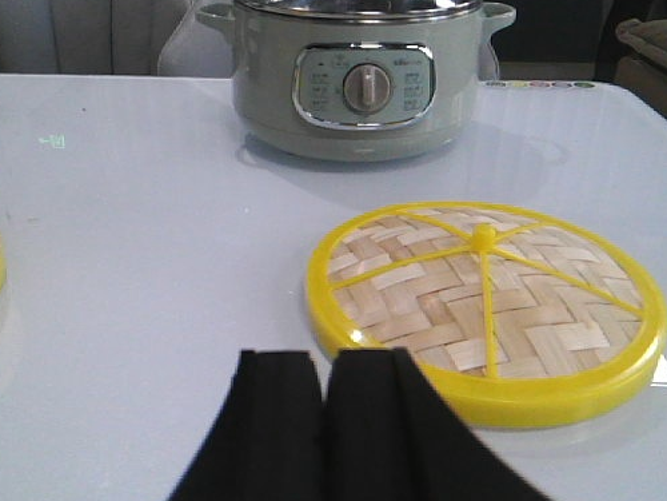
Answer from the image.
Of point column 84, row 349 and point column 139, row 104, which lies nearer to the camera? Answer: point column 84, row 349
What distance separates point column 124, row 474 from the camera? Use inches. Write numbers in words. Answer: twelve inches
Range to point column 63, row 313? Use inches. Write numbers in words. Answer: sixteen inches
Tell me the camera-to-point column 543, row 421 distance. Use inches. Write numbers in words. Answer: thirteen inches
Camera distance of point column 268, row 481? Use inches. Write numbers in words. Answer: three inches
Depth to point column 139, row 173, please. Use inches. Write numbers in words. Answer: twenty-four inches
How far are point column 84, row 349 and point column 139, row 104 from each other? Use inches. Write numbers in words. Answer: seventeen inches
